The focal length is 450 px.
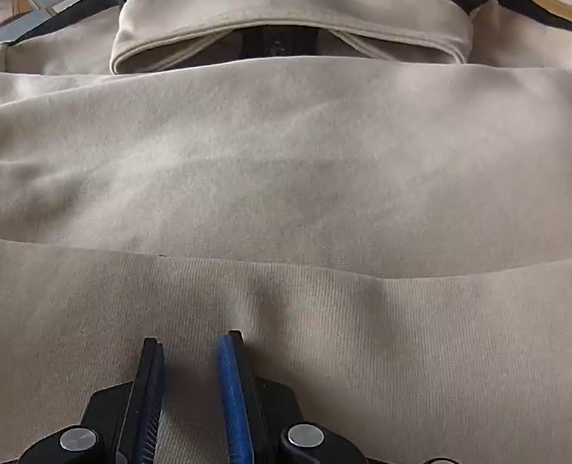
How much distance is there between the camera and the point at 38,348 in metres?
0.122

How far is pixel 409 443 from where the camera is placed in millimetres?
106

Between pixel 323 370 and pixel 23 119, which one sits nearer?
pixel 323 370

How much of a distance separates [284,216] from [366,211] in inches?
1.20

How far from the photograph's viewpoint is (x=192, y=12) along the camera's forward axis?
23.4 centimetres

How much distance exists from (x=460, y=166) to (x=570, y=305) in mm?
72

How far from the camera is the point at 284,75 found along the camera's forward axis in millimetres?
206

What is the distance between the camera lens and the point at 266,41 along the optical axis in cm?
23.2

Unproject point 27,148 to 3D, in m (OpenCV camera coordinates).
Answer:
(-0.129, -0.044, 0.200)

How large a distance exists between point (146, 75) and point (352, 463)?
202mm

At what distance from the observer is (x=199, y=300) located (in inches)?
5.08

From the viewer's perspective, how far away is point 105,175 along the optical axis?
19.0 cm

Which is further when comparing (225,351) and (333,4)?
(333,4)

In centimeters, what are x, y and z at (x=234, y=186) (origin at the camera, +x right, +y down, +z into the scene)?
(-2.0, -1.8, 17.5)

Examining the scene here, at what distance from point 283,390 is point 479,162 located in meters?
0.126

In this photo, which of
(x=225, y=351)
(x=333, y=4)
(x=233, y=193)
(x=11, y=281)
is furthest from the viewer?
(x=333, y=4)

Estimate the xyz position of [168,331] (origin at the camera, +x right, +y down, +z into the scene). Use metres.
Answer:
(-0.033, 0.029, 0.124)

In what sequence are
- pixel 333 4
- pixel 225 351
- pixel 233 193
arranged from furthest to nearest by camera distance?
pixel 333 4
pixel 233 193
pixel 225 351

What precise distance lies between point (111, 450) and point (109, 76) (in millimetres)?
213

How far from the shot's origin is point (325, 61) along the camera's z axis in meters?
0.211

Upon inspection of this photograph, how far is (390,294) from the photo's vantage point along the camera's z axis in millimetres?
131

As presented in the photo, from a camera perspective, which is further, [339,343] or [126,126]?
[126,126]

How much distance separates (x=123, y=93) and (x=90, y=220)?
74 millimetres
